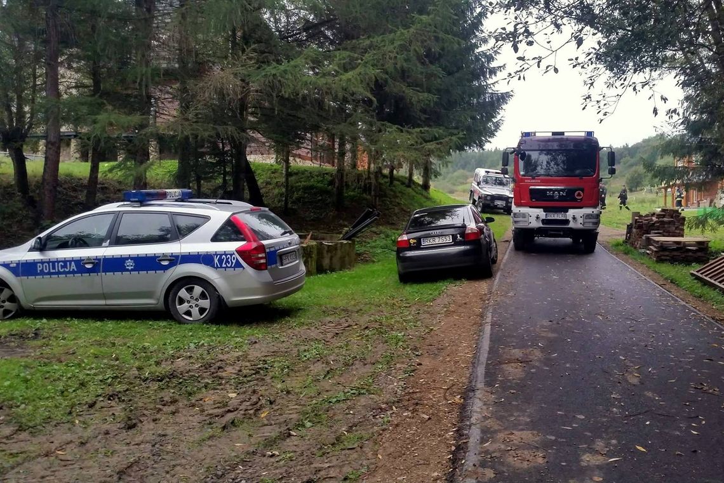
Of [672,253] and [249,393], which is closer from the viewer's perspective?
[249,393]

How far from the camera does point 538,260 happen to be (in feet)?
52.1

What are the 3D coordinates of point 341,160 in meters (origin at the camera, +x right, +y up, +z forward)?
(-0.56, 2.24, 17.80)

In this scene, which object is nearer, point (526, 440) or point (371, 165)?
point (526, 440)

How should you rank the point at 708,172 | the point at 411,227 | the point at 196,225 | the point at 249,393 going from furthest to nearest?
the point at 708,172 → the point at 411,227 → the point at 196,225 → the point at 249,393

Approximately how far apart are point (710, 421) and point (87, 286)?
745cm

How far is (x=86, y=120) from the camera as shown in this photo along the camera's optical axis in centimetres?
1336

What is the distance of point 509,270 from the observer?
46.4 feet

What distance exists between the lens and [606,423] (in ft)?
16.8

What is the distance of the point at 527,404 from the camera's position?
5.59m

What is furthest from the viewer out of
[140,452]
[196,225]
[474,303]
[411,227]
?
[411,227]

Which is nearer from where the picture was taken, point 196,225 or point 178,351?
point 178,351

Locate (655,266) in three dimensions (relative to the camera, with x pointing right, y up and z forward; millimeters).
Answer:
(6905, -597, 15031)

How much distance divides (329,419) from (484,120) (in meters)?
23.0

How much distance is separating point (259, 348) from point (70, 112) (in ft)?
29.2

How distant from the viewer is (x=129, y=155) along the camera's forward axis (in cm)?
1432

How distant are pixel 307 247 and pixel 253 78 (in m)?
3.95

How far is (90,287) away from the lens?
8.64m

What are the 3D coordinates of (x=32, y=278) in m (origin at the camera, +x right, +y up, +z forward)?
(-4.54, -0.52, 8.81)

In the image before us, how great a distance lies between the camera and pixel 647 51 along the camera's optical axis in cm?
882

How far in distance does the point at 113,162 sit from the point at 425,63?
437 inches

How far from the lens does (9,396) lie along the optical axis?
17.7 feet

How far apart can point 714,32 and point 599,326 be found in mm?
4393
